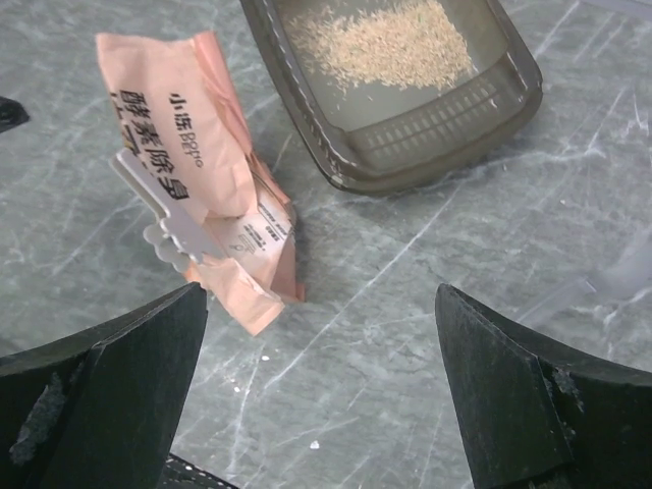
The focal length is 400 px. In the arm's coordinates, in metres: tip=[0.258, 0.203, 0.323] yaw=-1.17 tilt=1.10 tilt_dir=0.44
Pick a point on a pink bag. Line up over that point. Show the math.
Pink bag: at (170, 89)
Where the gripper would land: (353, 320)
Gap right in the picture ≈ -0.156 m
Gap up in the picture ≈ 0.196 m
Picture right, in the arm's axes = (cos(yaw), sin(yaw)) = (cos(-1.17), sin(-1.17)) = (0.390, -0.921)
Picture up, in the arm's axes = (-sin(yaw), cos(yaw)) = (0.921, 0.390)
Move = gap right * picture right + gap up * picture up = -0.156 * (0.390, -0.921) + 0.196 * (0.921, 0.390) = (0.120, 0.220) m
Goal = tip + move = (0.258, 0.203) + (0.120, 0.220) = (0.378, 0.423) m
Length of the move = sqrt(0.120^2 + 0.220^2) = 0.251 m
Lined up already (within 0.02 m)? 0.251 >= 0.02, so no
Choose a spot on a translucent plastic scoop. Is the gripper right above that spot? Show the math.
Translucent plastic scoop: at (621, 280)
Where the gripper would land: (353, 320)
Gap right in the picture ≈ 0.300 m
Gap up in the picture ≈ 0.044 m
Picture right, in the arm's axes = (cos(yaw), sin(yaw)) = (cos(-1.17), sin(-1.17)) = (0.390, -0.921)
Picture up, in the arm's axes = (-sin(yaw), cos(yaw)) = (0.921, 0.390)
Move = gap right * picture right + gap up * picture up = 0.300 * (0.390, -0.921) + 0.044 * (0.921, 0.390) = (0.158, -0.259) m
Goal = tip + move = (0.258, 0.203) + (0.158, -0.259) = (0.416, -0.056) m
Length of the move = sqrt(0.158^2 + (-0.259)^2) = 0.303 m
Lined up (within 0.02 m)? 0.303 >= 0.02, so no
